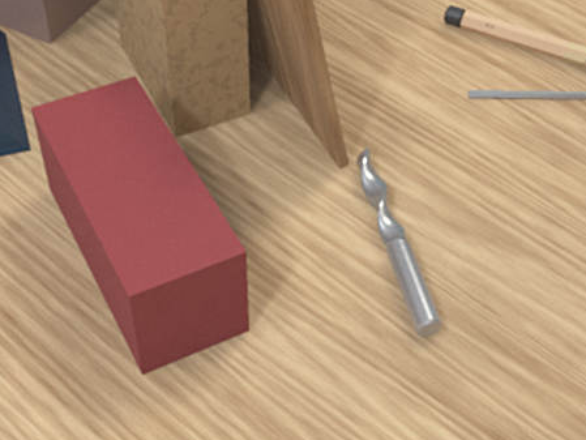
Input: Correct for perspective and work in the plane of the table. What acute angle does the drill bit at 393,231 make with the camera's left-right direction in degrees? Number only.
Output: 77
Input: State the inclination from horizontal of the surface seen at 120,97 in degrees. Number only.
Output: 0
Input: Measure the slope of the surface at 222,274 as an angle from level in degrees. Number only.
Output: 90
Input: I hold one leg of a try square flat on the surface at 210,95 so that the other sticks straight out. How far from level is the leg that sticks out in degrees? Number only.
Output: 0
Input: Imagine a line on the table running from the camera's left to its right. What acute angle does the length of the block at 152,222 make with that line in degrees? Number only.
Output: 63
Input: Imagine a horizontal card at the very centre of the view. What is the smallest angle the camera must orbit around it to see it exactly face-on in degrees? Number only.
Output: 42
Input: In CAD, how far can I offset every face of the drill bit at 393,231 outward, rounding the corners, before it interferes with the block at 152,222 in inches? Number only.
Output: 2
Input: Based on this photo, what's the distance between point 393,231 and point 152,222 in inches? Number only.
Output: 4
